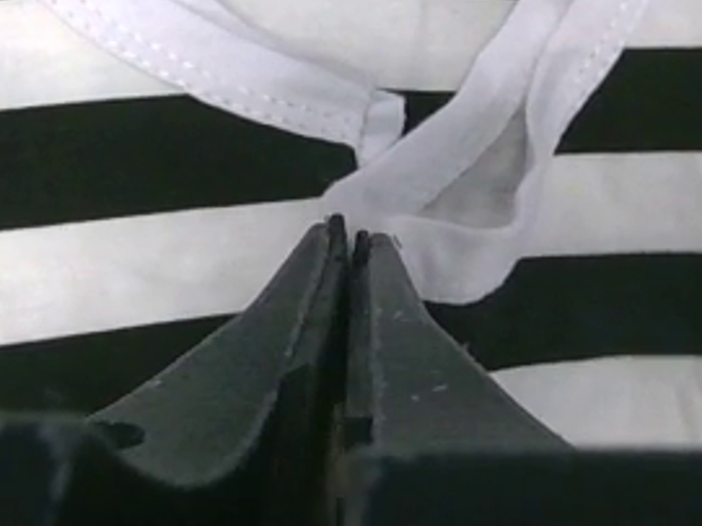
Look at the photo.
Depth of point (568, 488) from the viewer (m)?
0.034 m
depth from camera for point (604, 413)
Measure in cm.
19.0 cm
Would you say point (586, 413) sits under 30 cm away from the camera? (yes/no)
yes
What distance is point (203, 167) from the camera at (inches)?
6.9 in
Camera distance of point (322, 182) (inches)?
7.0 in
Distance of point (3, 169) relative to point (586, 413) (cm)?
11.1 cm
